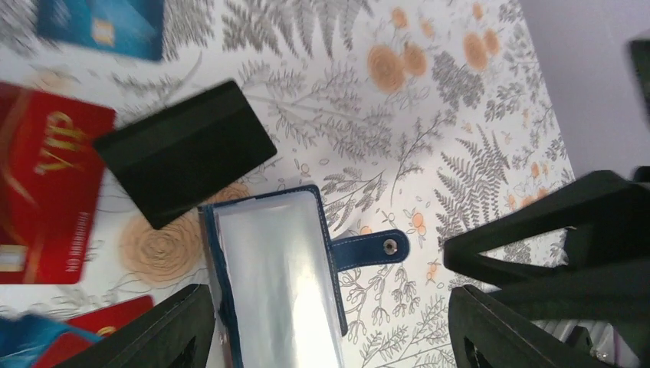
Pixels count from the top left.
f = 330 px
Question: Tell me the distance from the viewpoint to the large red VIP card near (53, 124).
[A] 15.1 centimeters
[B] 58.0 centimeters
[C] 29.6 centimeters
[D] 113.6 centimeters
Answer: [A]

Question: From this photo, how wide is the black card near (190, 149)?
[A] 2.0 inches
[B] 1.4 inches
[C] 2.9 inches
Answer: [A]

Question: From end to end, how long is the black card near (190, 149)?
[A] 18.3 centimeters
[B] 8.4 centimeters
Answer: [B]

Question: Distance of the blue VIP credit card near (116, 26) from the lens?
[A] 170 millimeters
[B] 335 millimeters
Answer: [A]

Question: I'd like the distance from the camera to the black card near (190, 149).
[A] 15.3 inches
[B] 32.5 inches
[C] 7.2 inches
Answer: [C]

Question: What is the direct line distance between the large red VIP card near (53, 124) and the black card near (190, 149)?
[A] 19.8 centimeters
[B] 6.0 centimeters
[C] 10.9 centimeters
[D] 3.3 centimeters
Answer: [B]

